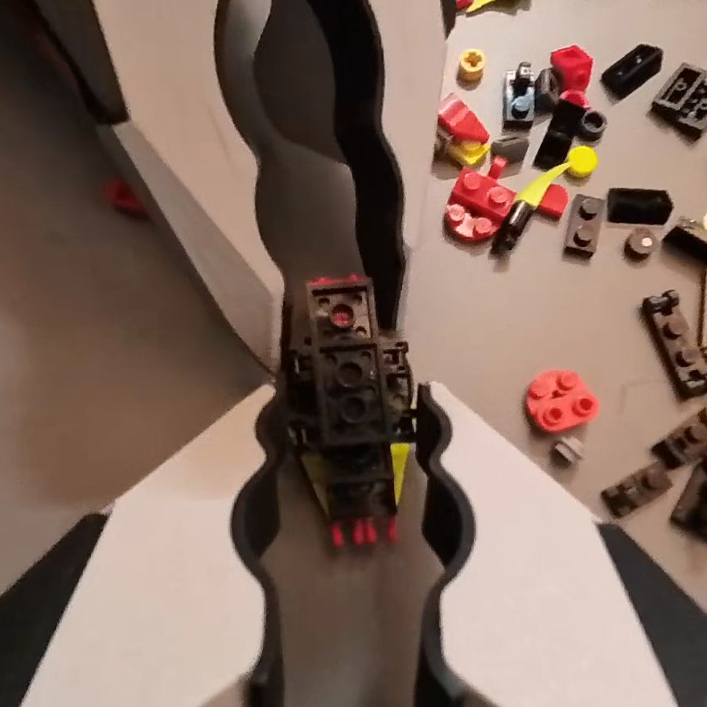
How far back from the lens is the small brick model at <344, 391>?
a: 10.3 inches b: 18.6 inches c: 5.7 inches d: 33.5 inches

c

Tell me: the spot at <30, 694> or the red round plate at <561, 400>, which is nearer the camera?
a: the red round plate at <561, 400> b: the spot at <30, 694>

b

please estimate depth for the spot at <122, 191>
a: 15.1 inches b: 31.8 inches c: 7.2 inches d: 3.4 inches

c

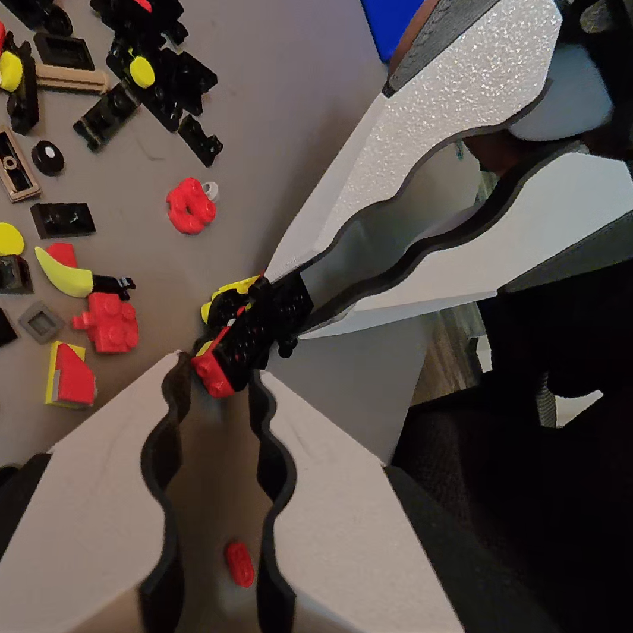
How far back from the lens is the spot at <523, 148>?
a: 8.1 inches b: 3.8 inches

a

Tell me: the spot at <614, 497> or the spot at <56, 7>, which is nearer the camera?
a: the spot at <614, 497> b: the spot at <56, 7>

b

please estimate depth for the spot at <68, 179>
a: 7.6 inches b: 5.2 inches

b

